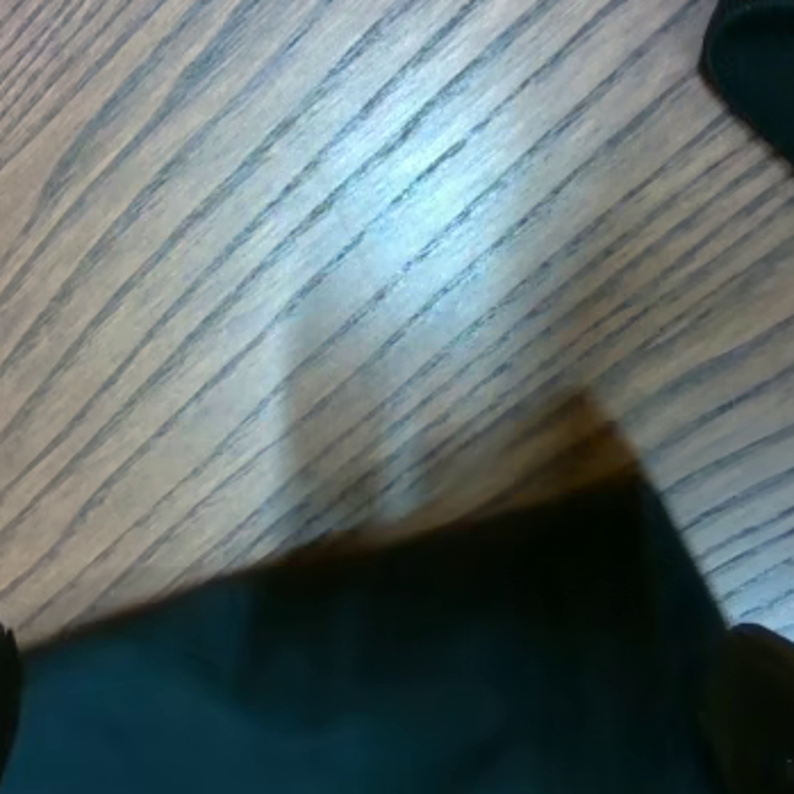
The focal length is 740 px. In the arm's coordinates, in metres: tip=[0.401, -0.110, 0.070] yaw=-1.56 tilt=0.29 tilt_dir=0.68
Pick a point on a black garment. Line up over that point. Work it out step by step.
Black garment: at (467, 665)
Where the gripper would land: (425, 476)
Error right in the picture ≈ 0.012 m
Error up in the picture ≈ -0.044 m
Picture right, in the arm's axes = (cos(yaw), sin(yaw)) = (cos(-1.56), sin(-1.56)) = (0.011, -1.000)
Picture up, in the arm's axes = (-sin(yaw), cos(yaw)) = (1.000, 0.011)
Move = error right * picture right + error up * picture up = 0.012 * (0.011, -1.000) + (-0.044) * (1.000, 0.011) = (-0.044, -0.012) m
Goal = tip + move = (0.401, -0.110) + (-0.044, -0.012) = (0.357, -0.122) m
Distance to move = sqrt((-0.044)^2 + (-0.012)^2) = 0.046 m
Already lined up (within 0.02 m)? 0.046 >= 0.02, so no
